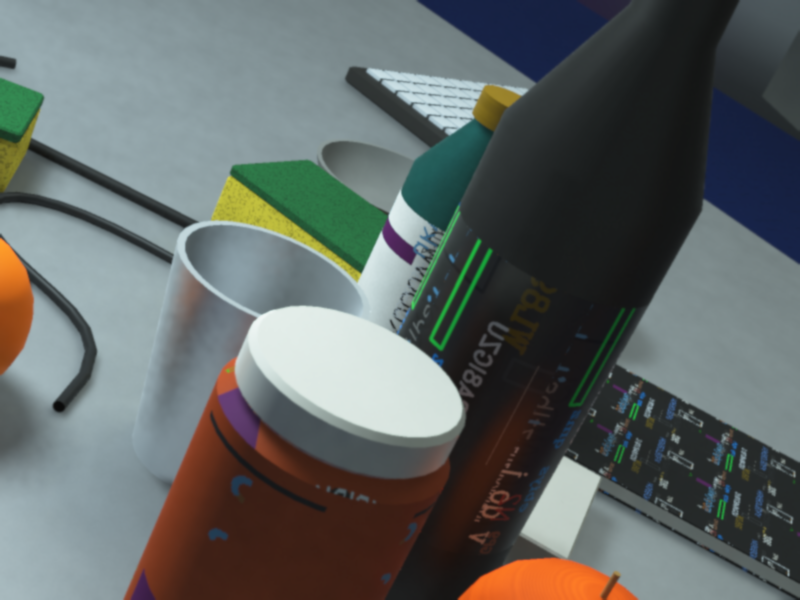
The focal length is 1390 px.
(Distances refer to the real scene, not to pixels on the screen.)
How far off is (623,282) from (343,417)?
127 millimetres

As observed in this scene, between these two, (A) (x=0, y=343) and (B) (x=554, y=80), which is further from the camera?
(A) (x=0, y=343)

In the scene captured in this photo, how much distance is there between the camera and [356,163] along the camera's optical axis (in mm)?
895

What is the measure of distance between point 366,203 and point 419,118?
0.278 metres

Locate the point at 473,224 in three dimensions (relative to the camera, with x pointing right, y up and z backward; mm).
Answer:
(25, 26, -473)

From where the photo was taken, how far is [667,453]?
728mm

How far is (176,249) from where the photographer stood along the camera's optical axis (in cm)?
51.8

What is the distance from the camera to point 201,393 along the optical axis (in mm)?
516

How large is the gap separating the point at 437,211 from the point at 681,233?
0.186 metres

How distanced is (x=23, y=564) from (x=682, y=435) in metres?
0.401

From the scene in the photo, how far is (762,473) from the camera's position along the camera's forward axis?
755 millimetres

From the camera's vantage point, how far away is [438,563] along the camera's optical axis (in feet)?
1.666

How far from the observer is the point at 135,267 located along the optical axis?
2.240 ft

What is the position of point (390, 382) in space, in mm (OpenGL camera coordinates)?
(-3, -24, -409)

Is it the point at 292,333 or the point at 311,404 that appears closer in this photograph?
the point at 311,404

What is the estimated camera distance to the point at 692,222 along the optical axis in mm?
468

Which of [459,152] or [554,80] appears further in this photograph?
[459,152]
